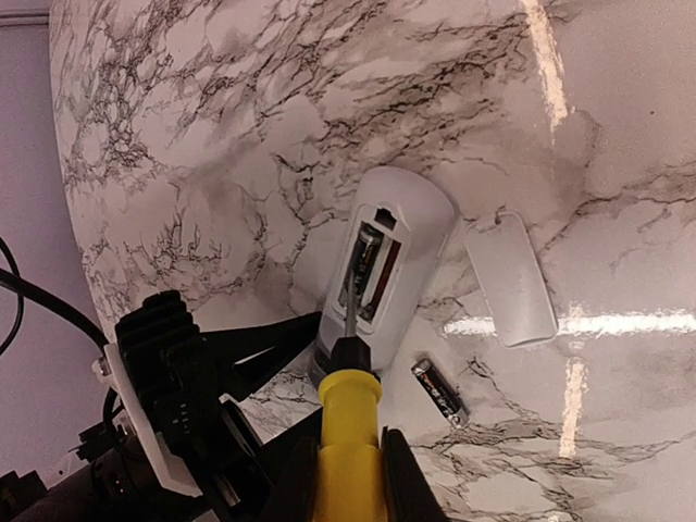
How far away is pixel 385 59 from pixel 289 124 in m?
0.067

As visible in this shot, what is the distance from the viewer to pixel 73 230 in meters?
0.521

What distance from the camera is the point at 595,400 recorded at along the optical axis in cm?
13.7

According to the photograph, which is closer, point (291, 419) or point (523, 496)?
point (523, 496)

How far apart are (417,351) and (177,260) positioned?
0.223 metres

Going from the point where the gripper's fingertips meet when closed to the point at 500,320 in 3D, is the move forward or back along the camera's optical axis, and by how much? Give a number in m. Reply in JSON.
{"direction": "forward", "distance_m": 0.062}

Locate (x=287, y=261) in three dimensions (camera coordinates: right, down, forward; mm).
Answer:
(-31, 2, 226)

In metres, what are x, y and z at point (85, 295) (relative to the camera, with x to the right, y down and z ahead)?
(-0.458, 0.067, 0.569)

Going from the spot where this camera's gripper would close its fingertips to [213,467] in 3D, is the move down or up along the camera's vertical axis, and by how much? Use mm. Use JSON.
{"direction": "down", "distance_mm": 40}

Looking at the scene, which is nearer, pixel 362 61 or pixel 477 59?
pixel 477 59

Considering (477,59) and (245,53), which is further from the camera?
(245,53)

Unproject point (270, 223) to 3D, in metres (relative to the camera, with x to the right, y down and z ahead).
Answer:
(-0.042, -0.021, 0.226)

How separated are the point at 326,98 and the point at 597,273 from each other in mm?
149

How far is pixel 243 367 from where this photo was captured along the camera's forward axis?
204mm

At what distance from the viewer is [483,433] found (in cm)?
17.7

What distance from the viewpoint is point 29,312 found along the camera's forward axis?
0.497 m

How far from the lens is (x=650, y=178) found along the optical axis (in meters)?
0.104

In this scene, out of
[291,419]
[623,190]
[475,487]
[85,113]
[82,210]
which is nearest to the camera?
[623,190]

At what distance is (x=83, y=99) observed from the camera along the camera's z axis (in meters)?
0.379

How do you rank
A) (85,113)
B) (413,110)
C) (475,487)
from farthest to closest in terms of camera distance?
(85,113) → (475,487) → (413,110)

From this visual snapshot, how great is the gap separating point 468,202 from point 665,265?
3.50 inches

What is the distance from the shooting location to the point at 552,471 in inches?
6.15

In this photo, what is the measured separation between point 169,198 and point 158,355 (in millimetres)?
230

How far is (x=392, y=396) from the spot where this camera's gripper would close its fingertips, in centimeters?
12.1

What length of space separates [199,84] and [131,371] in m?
0.212

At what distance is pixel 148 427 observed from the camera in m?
0.095

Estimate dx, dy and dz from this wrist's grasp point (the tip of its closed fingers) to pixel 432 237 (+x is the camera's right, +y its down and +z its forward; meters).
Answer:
(0.037, -0.060, 0.060)
